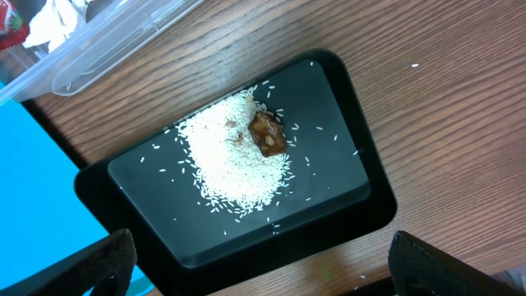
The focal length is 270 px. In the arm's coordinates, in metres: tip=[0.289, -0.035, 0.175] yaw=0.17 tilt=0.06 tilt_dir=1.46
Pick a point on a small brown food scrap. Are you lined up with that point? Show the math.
Small brown food scrap: pixel (265, 128)
Spot straight below the gripper: (258, 120)
Error right in the picture ~ 0.007 m
Error up in the picture ~ -0.007 m
Picture right, in the arm's axes = (cos(yaw), sin(yaw)) = (cos(0.17), sin(0.17)) = (0.986, 0.169)
Picture up, in the arm's axes = (-sin(yaw), cos(yaw)) = (-0.169, 0.986)
Move = error right * picture right + error up * picture up = 0.007 * (0.986, 0.169) + (-0.007) * (-0.169, 0.986) = (0.008, -0.006) m
New position = tip + move = (0.289, -0.035) + (0.008, -0.006) = (0.297, -0.041) m
Distance to move = sqrt(0.008**2 + (-0.006)**2) = 0.010 m
Lined up (within 0.02 m)? 0.010 < 0.02, so yes
